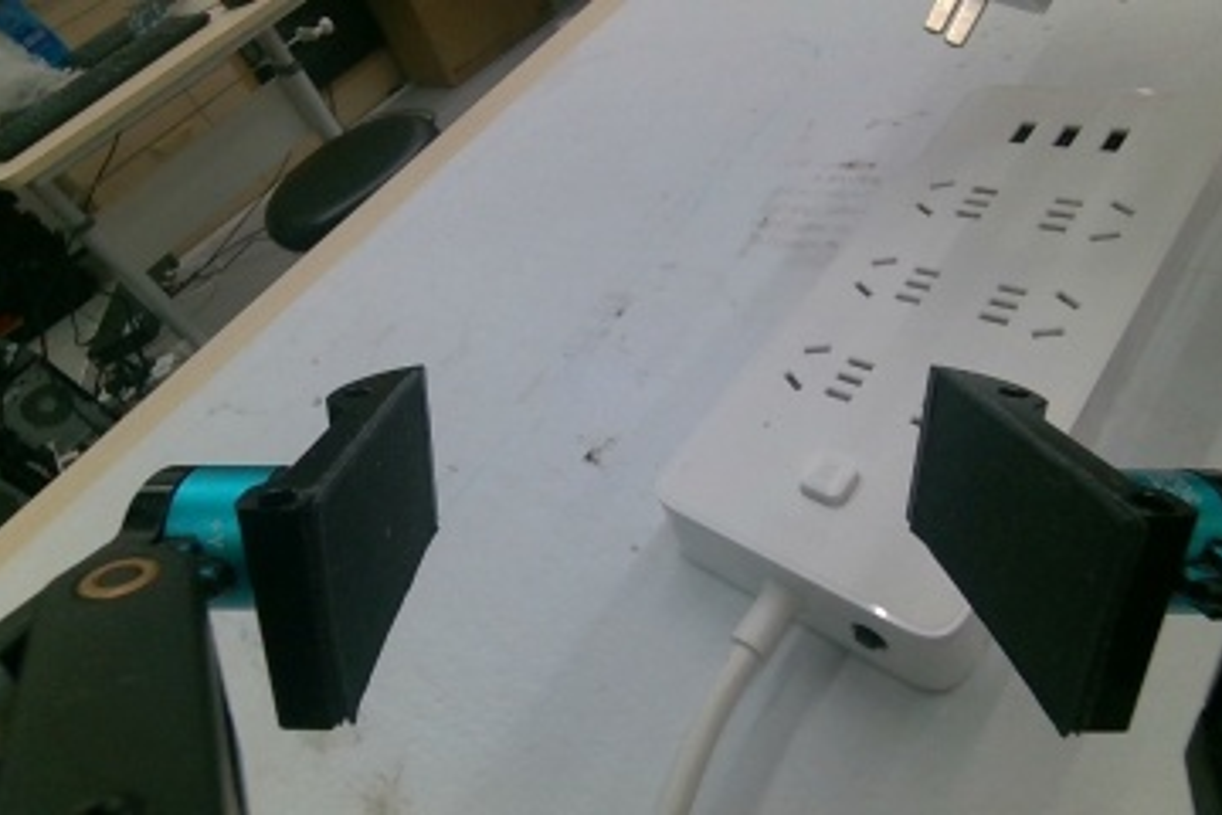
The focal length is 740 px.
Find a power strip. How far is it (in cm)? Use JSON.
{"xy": [1050, 208], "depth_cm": 22.8}
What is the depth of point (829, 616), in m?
0.182
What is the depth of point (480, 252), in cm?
38.4
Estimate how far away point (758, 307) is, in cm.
28.6
